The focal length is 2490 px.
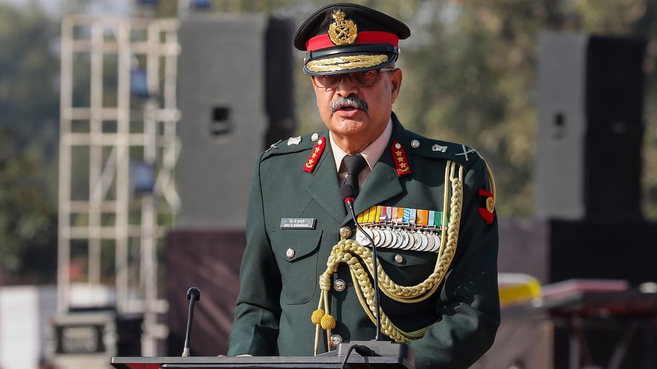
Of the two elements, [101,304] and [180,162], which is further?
[101,304]

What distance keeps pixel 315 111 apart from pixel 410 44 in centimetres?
291

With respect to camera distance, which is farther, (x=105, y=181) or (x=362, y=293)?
(x=105, y=181)

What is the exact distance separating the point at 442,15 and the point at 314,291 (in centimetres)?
4823

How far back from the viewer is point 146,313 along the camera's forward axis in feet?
90.6

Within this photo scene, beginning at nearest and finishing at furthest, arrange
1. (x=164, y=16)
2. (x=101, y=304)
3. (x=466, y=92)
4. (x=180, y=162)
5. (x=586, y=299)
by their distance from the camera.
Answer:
(x=586, y=299)
(x=180, y=162)
(x=101, y=304)
(x=466, y=92)
(x=164, y=16)

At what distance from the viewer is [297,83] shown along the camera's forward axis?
2119 inches

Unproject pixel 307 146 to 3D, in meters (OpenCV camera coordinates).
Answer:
(-0.06, -0.11, 7.20)

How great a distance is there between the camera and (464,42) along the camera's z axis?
2128 inches

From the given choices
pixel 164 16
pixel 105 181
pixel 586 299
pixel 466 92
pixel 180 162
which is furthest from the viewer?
pixel 164 16

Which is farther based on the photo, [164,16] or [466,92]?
[164,16]

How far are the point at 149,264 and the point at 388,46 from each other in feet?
80.4

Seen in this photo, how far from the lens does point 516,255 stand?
73.3 ft

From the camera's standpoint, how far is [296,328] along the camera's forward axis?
6.72m

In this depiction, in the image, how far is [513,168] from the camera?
171ft

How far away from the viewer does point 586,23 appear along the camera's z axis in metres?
46.5

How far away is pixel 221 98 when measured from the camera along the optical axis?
1994 cm

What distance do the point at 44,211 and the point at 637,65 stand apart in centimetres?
3105

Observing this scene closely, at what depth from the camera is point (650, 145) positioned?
46281 mm

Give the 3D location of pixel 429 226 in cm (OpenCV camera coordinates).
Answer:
(27, 11, 668)

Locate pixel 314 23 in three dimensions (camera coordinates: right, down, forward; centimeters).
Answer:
(-4, -44, 685)

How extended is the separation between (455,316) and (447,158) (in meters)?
0.60

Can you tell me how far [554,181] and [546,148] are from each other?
1.08ft
